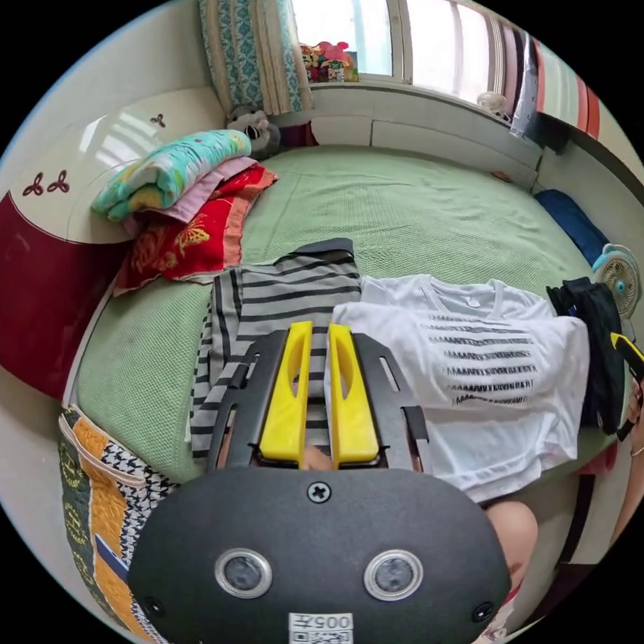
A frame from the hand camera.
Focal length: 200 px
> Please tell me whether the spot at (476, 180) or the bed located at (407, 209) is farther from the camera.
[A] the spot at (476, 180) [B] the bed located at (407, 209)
A
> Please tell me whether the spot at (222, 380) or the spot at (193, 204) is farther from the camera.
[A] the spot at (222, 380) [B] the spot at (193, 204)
B
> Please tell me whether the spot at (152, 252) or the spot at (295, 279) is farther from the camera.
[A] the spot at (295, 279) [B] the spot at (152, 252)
B
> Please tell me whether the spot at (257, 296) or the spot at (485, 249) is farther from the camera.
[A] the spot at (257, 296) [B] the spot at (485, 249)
B
